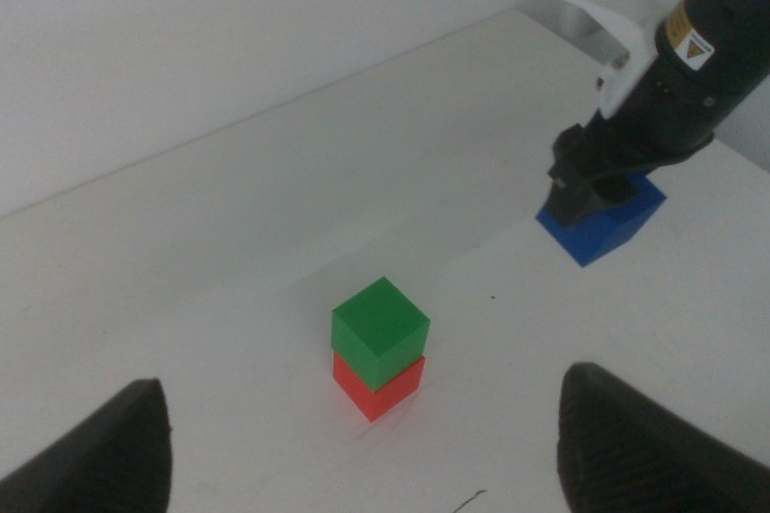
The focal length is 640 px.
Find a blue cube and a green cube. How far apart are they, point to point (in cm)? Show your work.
Blue cube: pixel (588, 240), depth ≈ 41.2 cm
Green cube: pixel (380, 328), depth ≈ 44.5 cm
Offset across the image ≈ 14.4 cm
Depth offset = 44.5 − 41.2 = 3.3 cm
Straight-line distance = √(offset across the image² + depth offset²) = √(14.4² + 3.3²) = 14.8 cm
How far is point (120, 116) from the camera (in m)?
0.63
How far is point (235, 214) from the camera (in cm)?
67.0
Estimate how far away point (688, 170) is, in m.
0.71
